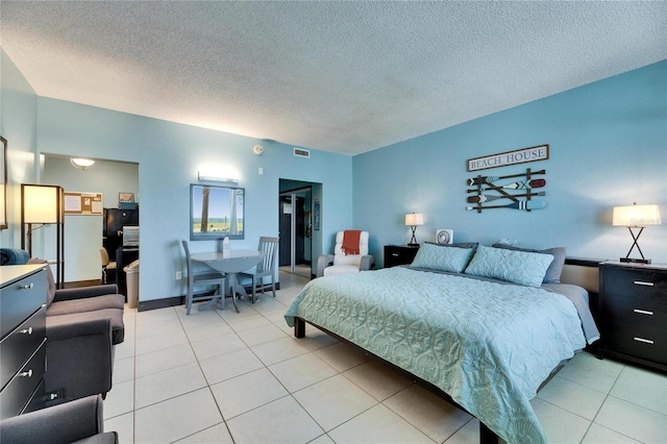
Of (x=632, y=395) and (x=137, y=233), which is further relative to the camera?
(x=137, y=233)

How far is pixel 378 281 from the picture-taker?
2.57 m

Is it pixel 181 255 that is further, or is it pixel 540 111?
pixel 181 255

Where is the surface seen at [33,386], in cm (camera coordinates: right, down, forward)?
(-139, 76, 128)

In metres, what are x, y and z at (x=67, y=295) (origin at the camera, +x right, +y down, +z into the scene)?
(-2.38, 0.66, 2.46)

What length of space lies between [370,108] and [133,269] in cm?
371

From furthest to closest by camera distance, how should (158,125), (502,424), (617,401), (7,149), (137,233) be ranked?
1. (137,233)
2. (158,125)
3. (7,149)
4. (617,401)
5. (502,424)

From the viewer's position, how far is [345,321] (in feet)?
7.20

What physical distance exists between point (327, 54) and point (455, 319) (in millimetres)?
2178

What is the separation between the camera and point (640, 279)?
217 cm

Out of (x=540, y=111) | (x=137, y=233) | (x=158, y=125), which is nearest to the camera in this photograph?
(x=540, y=111)

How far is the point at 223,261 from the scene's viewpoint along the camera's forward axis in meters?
3.44

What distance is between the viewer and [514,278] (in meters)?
2.58

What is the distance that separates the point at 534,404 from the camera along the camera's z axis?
1751 mm

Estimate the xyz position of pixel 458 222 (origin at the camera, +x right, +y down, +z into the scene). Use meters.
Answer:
(1.75, 0.01, 3.84)

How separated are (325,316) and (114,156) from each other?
3.22m

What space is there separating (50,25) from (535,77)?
3.95 meters

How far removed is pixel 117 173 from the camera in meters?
5.09

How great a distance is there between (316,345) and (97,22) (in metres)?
3.01

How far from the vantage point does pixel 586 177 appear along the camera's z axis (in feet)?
9.10

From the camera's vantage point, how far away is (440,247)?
3406 mm

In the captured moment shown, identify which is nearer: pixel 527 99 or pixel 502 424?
pixel 502 424

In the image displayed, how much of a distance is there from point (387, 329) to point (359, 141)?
11.3 ft
